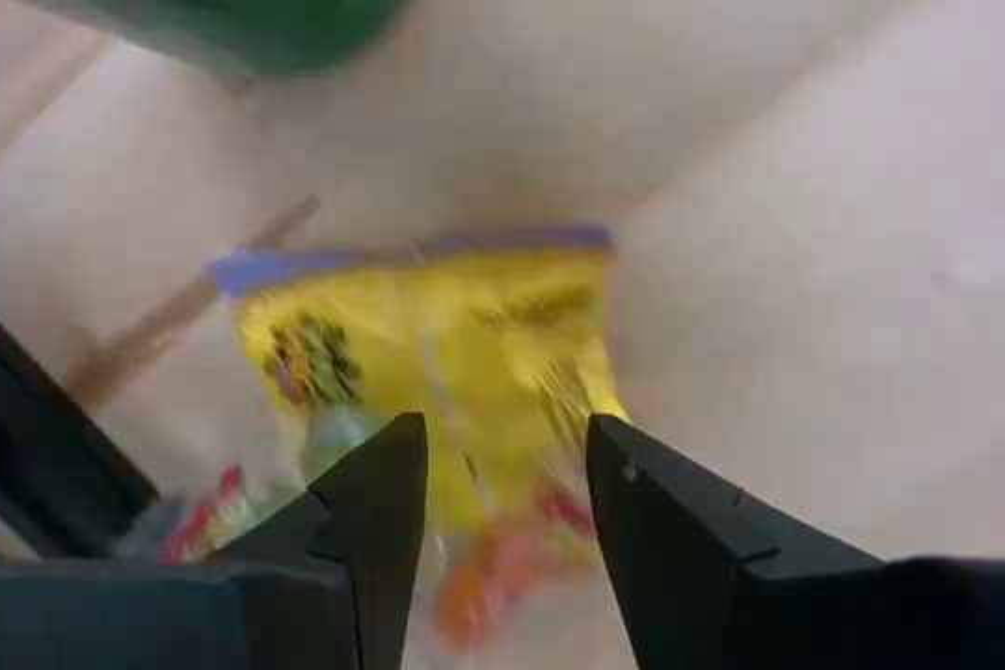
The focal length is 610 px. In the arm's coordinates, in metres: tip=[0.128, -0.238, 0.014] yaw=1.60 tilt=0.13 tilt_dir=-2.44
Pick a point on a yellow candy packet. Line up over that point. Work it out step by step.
Yellow candy packet: at (438, 375)
Where the gripper would land: (513, 413)
Offset right in the image: about -0.015 m
Offset up in the image: about 0.007 m
Image right, in the arm's axes = (cos(yaw), sin(yaw)) = (cos(1.60), sin(1.60)) = (-0.029, 1.000)
Image up, in the arm's axes = (-sin(yaw), cos(yaw)) = (-1.000, -0.029)
Move = offset right * image right + offset up * image up = -0.015 * (-0.029, 1.000) + 0.007 * (-1.000, -0.029) = (-0.007, -0.015) m
New position = tip + move = (0.128, -0.238) + (-0.007, -0.015) = (0.121, -0.253) m
Distance to move = sqrt((-0.007)^2 + (-0.015)^2) = 0.017 m
Lined up already (within 0.02 m)? 0.017 < 0.02, so yes
